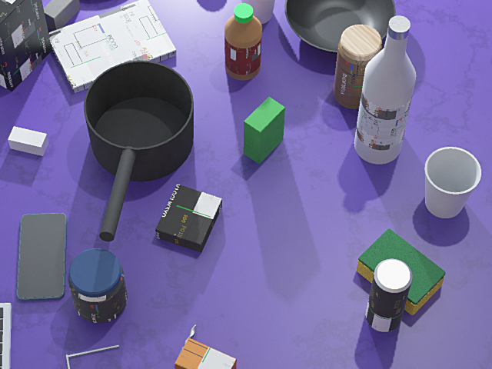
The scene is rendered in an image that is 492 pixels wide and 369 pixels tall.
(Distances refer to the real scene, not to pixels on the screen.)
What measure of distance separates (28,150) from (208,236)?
32.7 centimetres

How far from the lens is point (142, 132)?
195.7 cm

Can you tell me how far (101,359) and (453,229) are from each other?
0.572m

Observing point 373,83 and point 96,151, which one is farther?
point 96,151

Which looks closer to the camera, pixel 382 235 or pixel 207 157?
pixel 382 235

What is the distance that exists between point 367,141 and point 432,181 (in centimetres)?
11.7

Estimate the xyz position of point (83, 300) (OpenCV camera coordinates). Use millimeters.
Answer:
(-231, 165, 1720)

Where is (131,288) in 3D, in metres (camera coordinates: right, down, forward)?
(-0.170, 0.155, 1.811)

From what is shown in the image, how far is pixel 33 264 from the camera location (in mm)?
1822

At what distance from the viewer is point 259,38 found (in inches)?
76.85

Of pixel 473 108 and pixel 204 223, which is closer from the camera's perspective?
pixel 204 223

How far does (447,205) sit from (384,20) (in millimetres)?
387

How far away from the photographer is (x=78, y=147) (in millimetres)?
1945

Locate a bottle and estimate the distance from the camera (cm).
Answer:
(386,98), 178.5 cm

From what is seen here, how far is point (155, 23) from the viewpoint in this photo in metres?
2.064

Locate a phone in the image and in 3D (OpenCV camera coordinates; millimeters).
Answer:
(41, 257), at (-308, 110, 1829)

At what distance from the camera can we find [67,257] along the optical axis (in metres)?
1.839

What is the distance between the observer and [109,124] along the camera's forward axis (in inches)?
77.38

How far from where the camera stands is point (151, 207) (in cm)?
188.7
